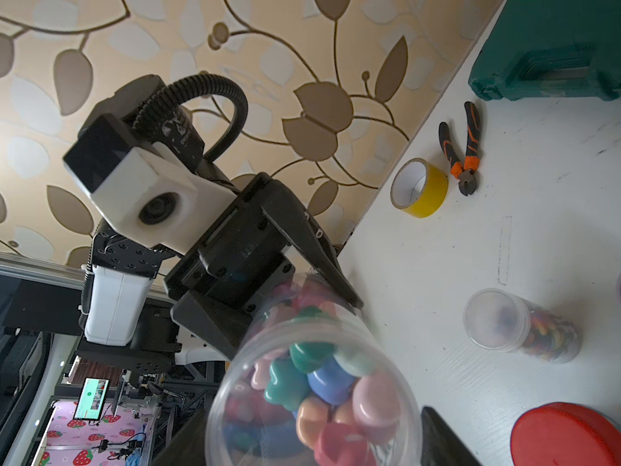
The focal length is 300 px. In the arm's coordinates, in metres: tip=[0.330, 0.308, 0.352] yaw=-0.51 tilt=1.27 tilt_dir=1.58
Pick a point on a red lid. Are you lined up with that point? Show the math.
Red lid: at (578, 464)
Where the gripper would land, going straight down: (588, 436)
Error right in the image: about -0.010 m
Error up in the image: about -0.016 m
Image right, in the arm's axes = (cos(yaw), sin(yaw)) = (cos(-0.51), sin(-0.51)) = (0.873, -0.488)
Image up, in the arm's axes = (-sin(yaw), cos(yaw)) = (0.488, 0.873)
Move = error right * image right + error up * image up = -0.010 * (0.873, -0.488) + (-0.016) * (0.488, 0.873) = (-0.017, -0.009) m
Goal = tip + move = (0.330, 0.308) + (-0.017, -0.009) = (0.313, 0.299) m
Distance to move = sqrt((-0.017)^2 + (-0.009)^2) = 0.019 m
Lined up (within 0.02 m)? 0.019 < 0.02, so yes
